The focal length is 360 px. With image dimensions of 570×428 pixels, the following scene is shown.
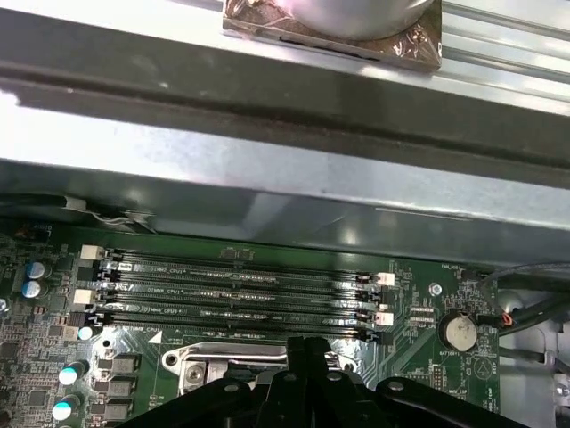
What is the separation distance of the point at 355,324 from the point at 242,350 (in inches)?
2.49

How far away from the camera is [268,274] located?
0.192 meters

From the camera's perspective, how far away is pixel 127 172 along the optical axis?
0.044 metres

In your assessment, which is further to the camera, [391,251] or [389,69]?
[389,69]

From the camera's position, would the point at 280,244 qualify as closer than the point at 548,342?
Yes

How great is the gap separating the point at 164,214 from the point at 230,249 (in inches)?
1.80

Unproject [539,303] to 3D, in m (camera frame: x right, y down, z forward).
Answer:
(0.170, 0.057, 0.232)

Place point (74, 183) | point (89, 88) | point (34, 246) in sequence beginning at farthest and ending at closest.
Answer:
point (34, 246) → point (74, 183) → point (89, 88)

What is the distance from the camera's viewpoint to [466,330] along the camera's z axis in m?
0.203

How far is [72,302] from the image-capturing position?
163 millimetres

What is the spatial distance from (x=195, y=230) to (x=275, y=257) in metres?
0.046

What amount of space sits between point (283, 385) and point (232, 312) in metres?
0.085

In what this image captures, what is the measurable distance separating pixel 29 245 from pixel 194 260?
8.1cm

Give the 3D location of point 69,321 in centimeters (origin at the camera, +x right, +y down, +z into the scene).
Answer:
(-10.2, 4.9, 16.7)

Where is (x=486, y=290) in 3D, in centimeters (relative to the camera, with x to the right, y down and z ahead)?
(12.6, 4.5, 21.6)

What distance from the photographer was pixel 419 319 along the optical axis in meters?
0.205

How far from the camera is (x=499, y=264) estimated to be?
0.650 ft

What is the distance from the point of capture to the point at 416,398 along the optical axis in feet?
0.328

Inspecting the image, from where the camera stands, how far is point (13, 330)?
167 mm

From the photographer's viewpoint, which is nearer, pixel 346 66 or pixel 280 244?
pixel 280 244

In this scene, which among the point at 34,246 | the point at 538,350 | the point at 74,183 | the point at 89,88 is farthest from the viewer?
the point at 538,350

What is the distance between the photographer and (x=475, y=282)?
216mm

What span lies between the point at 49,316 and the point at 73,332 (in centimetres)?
1.5
